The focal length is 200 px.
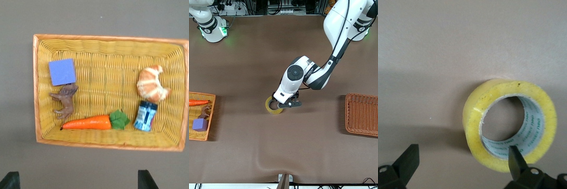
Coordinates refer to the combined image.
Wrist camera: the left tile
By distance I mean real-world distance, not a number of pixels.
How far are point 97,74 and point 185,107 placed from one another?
0.812 feet

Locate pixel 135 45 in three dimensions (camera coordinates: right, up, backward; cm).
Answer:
(10.3, 12.4, -51.1)

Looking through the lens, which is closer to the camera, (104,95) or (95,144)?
(95,144)

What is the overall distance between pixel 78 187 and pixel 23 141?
214 millimetres

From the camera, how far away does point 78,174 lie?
587mm

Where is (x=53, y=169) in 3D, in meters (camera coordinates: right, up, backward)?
(-0.121, -0.223, -0.589)

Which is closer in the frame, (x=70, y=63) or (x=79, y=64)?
(x=70, y=63)

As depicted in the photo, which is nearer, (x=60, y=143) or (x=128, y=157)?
(x=60, y=143)

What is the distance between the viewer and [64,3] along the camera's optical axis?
561 mm

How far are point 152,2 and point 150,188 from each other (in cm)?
54.8

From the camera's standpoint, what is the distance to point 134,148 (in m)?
0.52

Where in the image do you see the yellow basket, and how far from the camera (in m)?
(110, 39), 0.496 m

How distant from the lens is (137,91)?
565 mm

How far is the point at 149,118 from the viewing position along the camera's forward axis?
53.2cm

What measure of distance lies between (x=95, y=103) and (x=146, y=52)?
19.7 cm

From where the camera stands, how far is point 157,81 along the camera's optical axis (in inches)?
20.84

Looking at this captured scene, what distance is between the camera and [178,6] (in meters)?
0.55

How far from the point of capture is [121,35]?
0.56 metres
